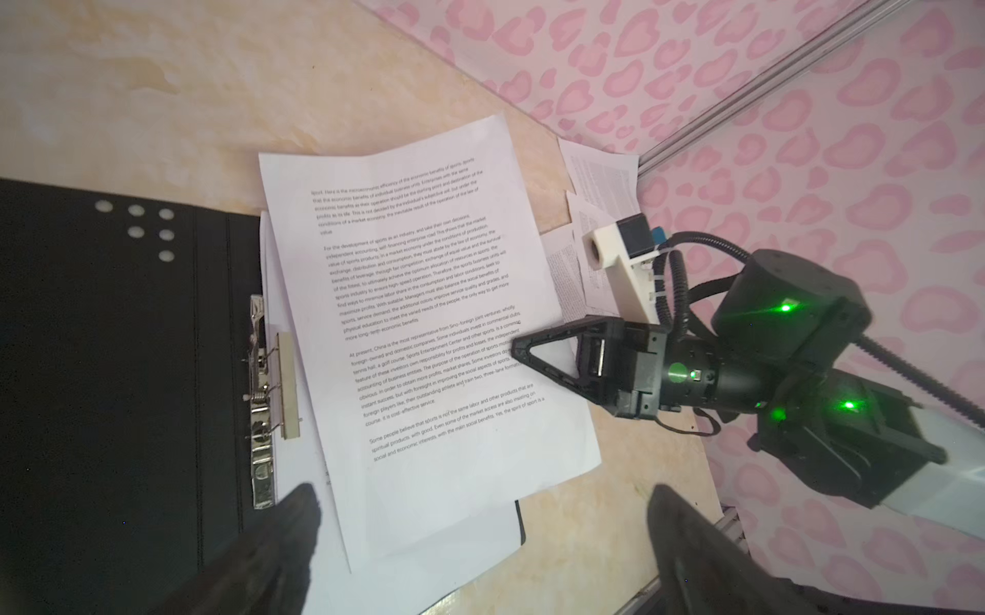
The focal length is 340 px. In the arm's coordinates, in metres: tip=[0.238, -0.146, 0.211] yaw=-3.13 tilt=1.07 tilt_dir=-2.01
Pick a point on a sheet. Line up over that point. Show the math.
Sheet: pixel (401, 583)
Spot straight below the gripper: (289, 495)
Offset right in the image: about 0.091 m
Offset up in the image: about -0.059 m
Image right, in the arm's axes = (cos(yaw), sin(yaw)) = (cos(-3.13), sin(-3.13)) = (-1.000, -0.012)
Image up, in the arm's axes = (-sin(yaw), cos(yaw)) = (0.012, -1.000)
Move = offset right * image right + offset up * image up = 0.091 * (-1.000, -0.012) + (-0.059) * (0.012, -1.000) = (-0.092, 0.058) m
Goal = tip + move = (0.238, -0.146) + (-0.092, 0.058) = (0.146, -0.088) m
Distance to move = sqrt((-0.092)^2 + 0.058^2) = 0.109 m
Already lined up (within 0.02 m)? 0.109 >= 0.02, so no
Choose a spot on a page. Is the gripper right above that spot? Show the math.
Page: pixel (415, 265)
Spot straight below the gripper: (289, 495)
Offset right in the image: about 0.051 m
Offset up in the image: about 0.164 m
Image right, in the arm's axes = (cos(yaw), sin(yaw)) = (cos(-3.13), sin(-3.13)) = (-1.000, -0.012)
Image up, in the arm's axes = (-sin(yaw), cos(yaw)) = (0.012, -1.000)
Move = offset right * image right + offset up * image up = 0.051 * (-1.000, -0.012) + 0.164 * (0.012, -1.000) = (-0.049, -0.165) m
Goal = tip + move = (0.238, -0.146) + (-0.049, -0.165) = (0.189, -0.311) m
Distance to move = sqrt((-0.049)^2 + (-0.165)^2) = 0.172 m
Lined up (within 0.02 m)? 0.172 >= 0.02, so no
